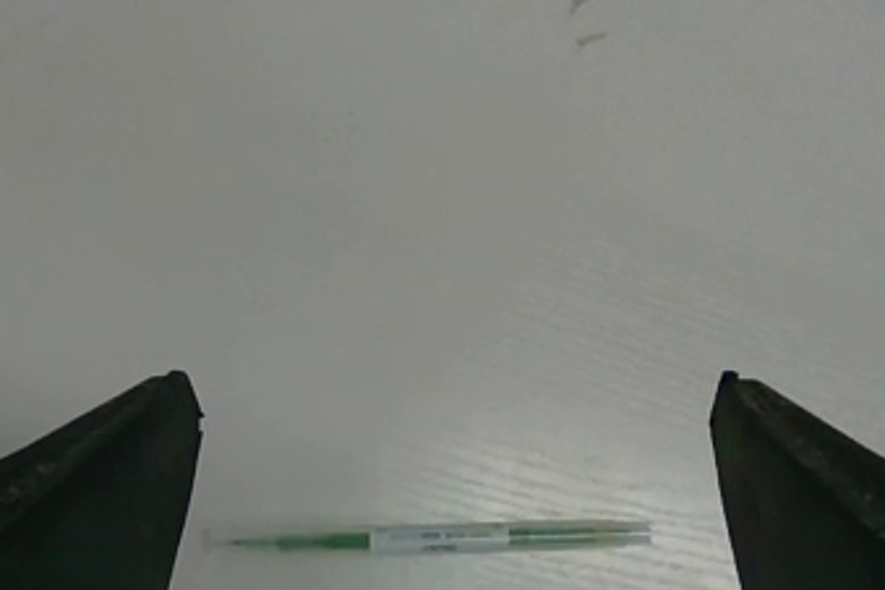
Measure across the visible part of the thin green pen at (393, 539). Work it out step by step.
Real size ≈ 15.3 cm
Opposite edges: (212, 544), (651, 533)
Size in pixels = sqrt((651 - 212)^2 + (544 - 533)^2) = 439 px
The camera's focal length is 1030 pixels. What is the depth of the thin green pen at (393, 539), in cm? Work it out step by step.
Distance = focal length * real size / size in pixels = 1030 * 15.3 / 439 = 35.9 cm
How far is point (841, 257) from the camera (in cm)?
40.9
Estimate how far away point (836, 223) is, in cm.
41.3
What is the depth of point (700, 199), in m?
0.403
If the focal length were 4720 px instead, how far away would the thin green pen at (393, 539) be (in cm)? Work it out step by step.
Distance = focal length * real size / size in pixels = 4720 * 15.3 / 439 = 164.5 cm
